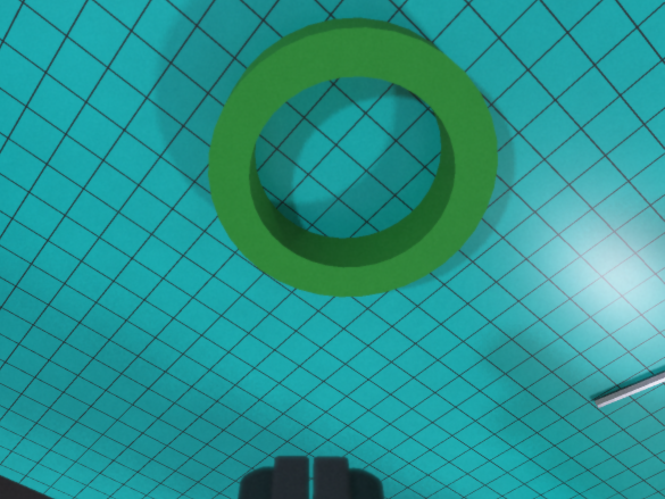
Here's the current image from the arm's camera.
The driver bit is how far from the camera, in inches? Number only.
10.6
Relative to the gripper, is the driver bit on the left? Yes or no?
No.
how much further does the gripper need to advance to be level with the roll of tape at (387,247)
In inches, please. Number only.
4.9
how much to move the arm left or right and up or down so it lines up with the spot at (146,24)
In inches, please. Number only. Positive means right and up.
-2.4, 2.6
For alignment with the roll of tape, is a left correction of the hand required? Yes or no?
No.
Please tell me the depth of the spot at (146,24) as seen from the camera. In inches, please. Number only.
7.2
